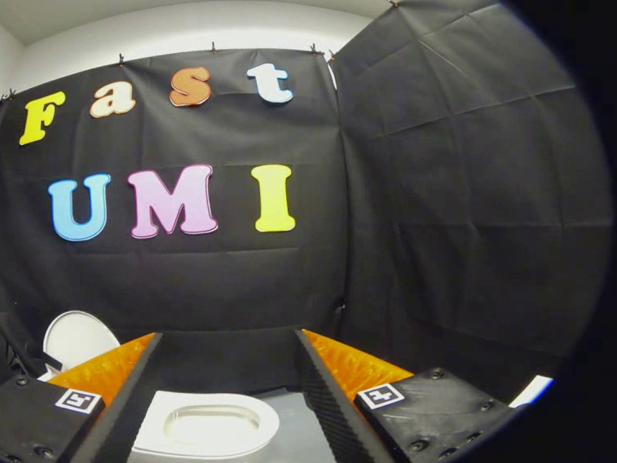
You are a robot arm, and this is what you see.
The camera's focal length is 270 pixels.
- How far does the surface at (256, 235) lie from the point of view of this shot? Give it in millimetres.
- I'd estimate 1038 millimetres.
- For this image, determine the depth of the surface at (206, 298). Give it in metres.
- Estimated at 0.961 metres.
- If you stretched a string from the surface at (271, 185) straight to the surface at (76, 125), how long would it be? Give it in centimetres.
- It comes to 101.7 centimetres.
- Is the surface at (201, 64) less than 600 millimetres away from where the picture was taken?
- no
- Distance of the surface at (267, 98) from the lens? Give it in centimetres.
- About 108.6 centimetres.
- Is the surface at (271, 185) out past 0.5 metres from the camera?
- yes
